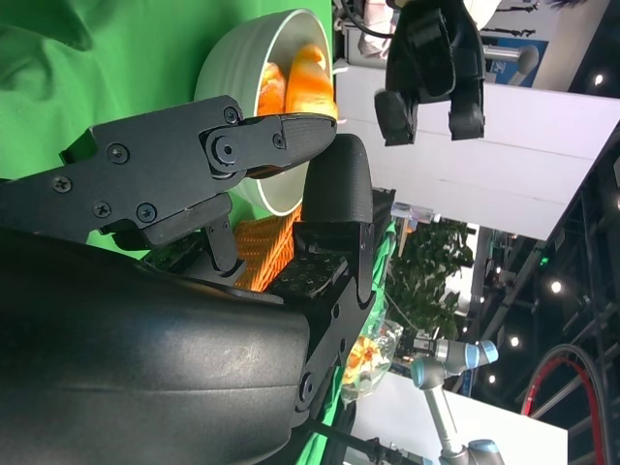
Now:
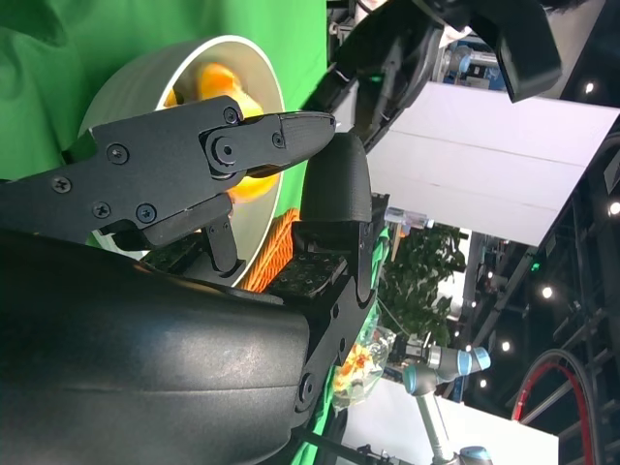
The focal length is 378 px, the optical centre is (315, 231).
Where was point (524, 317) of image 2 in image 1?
[533, 312]
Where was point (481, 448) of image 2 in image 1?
[490, 441]
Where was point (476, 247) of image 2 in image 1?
[483, 242]
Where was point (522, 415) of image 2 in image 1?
[532, 410]
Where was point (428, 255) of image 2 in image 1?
[435, 250]
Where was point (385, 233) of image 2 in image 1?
[391, 228]
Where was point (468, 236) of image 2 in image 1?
[475, 231]
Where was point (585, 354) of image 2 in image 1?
[595, 348]
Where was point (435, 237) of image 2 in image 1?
[442, 233]
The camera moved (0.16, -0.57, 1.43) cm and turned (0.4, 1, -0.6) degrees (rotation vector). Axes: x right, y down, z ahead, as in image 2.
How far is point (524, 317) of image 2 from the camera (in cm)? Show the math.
Match in image 1: (533, 312)
Lens distortion: small
With the camera's turn undone = (533, 312) rotated by (-0.4, -1, 0.6) degrees = (524, 316)
Parallax in y = 316 − 317 = -1 px, too small to triangulate
Estimated depth ≈ 513.7 cm
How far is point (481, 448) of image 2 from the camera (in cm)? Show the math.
Match in image 1: (490, 441)
Lens distortion: small
With the camera's turn undone = (490, 441) rotated by (-0.4, -1, 0.6) degrees = (481, 445)
Parallax in y = 445 − 448 = -3 px, too small to triangulate
Estimated depth ≈ 155.4 cm
